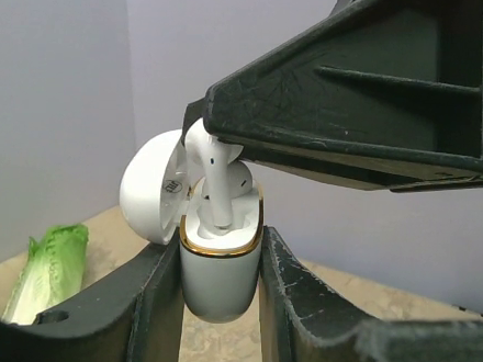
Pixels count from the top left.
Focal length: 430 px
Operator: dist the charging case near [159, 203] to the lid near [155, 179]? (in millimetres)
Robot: 6 millimetres
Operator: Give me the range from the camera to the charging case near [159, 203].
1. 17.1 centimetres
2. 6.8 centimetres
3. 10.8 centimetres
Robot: 3
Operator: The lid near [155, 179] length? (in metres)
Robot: 0.031 metres
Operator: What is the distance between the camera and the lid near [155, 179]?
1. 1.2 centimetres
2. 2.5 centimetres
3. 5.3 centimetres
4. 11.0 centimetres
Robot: 4
